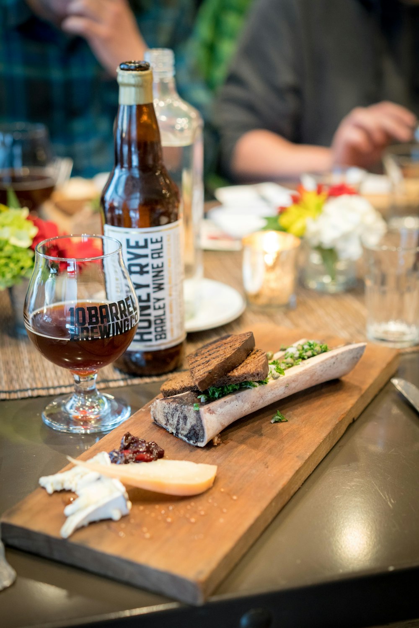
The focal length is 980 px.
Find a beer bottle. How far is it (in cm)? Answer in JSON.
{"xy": [146, 226], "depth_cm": 86.9}
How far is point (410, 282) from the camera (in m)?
1.004
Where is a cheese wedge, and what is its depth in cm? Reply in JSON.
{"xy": [159, 474], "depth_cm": 70.1}
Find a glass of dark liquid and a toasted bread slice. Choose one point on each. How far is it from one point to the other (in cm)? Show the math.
Glass of dark liquid: pixel (81, 323), depth ~ 78.2 cm
Toasted bread slice: pixel (234, 376), depth ~ 76.6 cm
Gap in the image plane ~ 12.8 cm
Depth gap = 78.2 - 76.6 = 1.6 cm
Total distance = sqrt(gap in the image plane**2 + depth gap**2) = sqrt(12.8**2 + 1.6**2) = 12.9 cm
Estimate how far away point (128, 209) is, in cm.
86.6
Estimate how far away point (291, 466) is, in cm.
73.6
